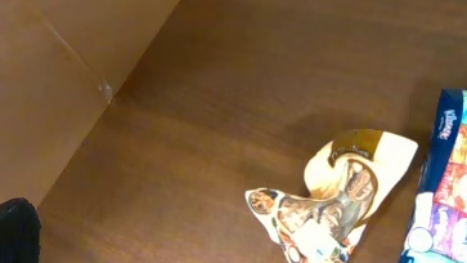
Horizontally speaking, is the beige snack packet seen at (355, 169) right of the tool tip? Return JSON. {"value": true}
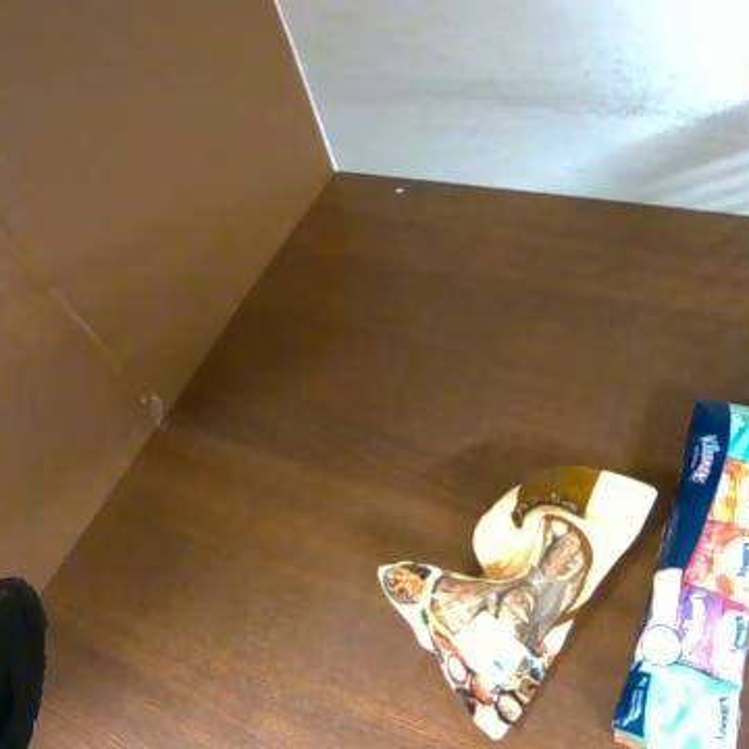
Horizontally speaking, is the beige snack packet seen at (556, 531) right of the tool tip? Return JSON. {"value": true}
